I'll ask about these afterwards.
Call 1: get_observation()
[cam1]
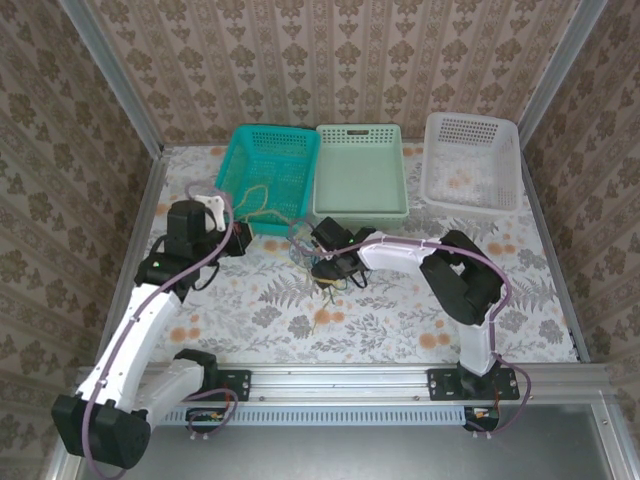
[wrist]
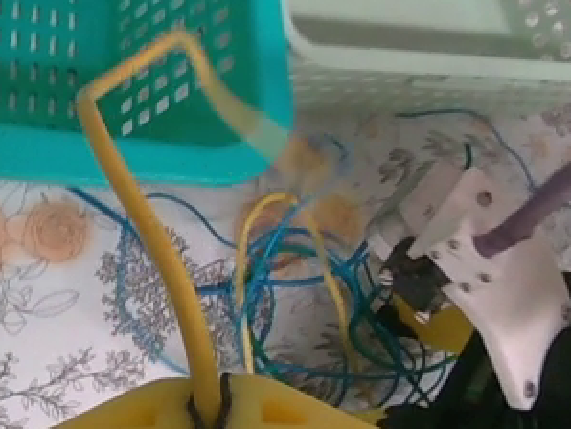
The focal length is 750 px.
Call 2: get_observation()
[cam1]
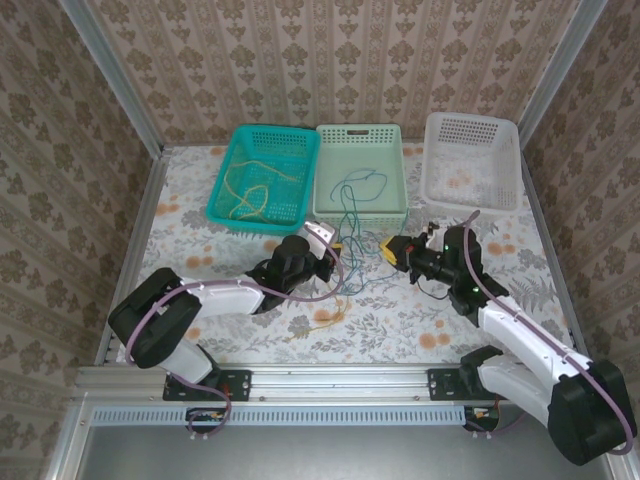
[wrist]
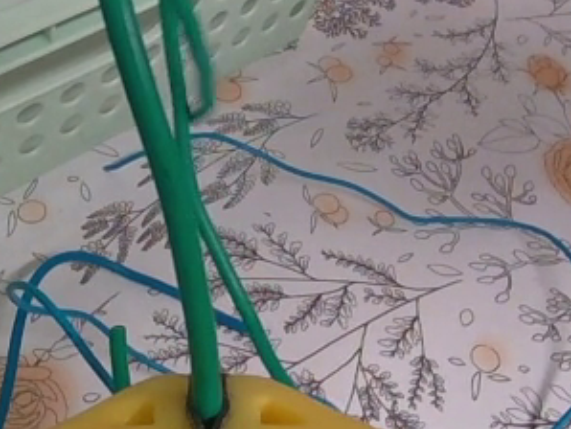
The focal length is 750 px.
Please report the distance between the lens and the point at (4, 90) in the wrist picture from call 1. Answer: 31.4 cm
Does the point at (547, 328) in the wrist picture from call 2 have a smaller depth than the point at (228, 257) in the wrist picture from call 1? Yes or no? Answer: yes
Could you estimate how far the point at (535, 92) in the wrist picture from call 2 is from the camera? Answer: 31.7 cm
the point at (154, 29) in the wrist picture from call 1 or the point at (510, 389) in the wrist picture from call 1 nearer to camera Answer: the point at (510, 389) in the wrist picture from call 1
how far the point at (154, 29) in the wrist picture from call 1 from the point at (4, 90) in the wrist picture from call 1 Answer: 7.2 cm
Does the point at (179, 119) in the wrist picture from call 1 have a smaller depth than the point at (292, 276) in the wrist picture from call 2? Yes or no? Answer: no
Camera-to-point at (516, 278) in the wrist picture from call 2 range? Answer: 26.0 cm
